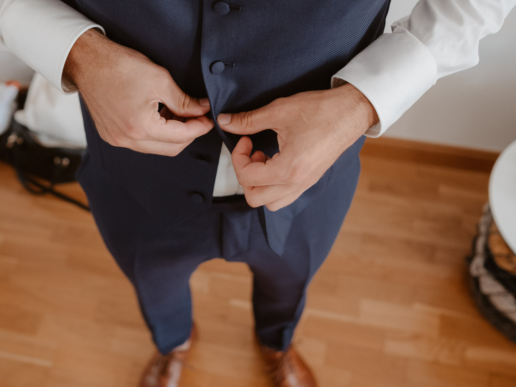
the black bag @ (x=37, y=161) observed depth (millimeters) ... 1758
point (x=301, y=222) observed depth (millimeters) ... 965
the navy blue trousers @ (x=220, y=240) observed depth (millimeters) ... 969
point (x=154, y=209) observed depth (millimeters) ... 942
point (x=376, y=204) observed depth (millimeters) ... 1761
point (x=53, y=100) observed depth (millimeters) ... 1700
